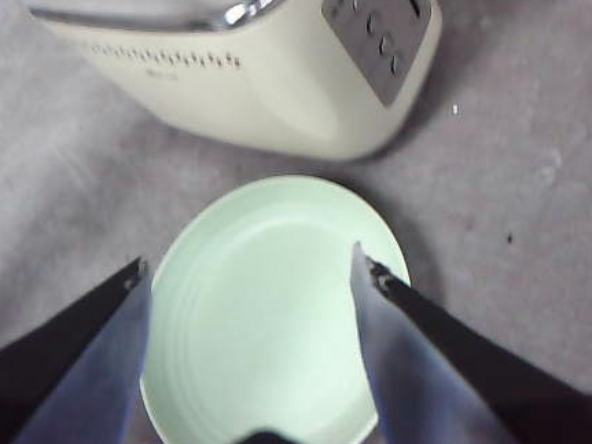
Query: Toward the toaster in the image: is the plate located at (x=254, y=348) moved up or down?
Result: up
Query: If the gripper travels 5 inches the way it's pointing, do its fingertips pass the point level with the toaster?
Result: no
